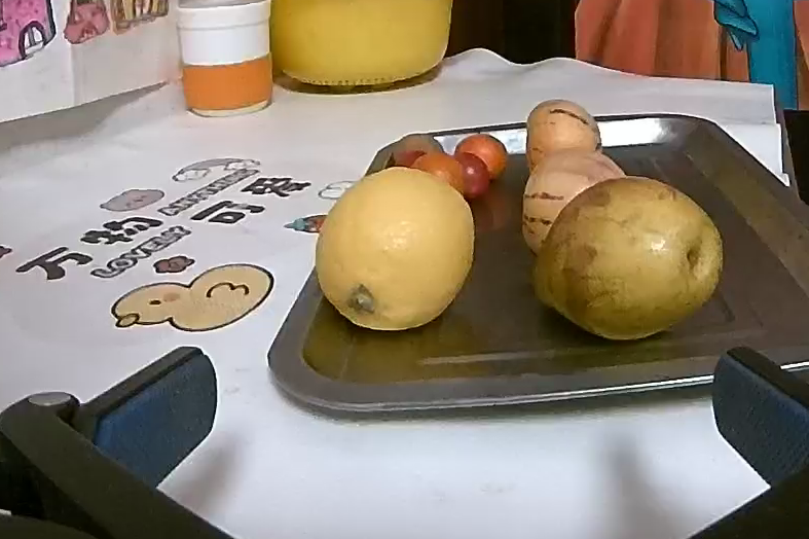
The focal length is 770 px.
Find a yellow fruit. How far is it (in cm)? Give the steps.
Position in the image: (395, 242)
Edges: (349, 319), (441, 181)
Span in pixels = √((441 − 349)² + (319 − 181)²) = 166 px
Physical span ≈ 5.6 cm
Depth = focal length × physical span / span in pixels = 770 × 5.6 / 166 = 26.0 cm
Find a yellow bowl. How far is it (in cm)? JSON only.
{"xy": [372, 33], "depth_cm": 65.1}
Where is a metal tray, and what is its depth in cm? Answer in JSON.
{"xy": [795, 297], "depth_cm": 25.5}
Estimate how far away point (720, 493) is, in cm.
17.4
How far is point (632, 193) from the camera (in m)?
0.227
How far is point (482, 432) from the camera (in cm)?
20.8
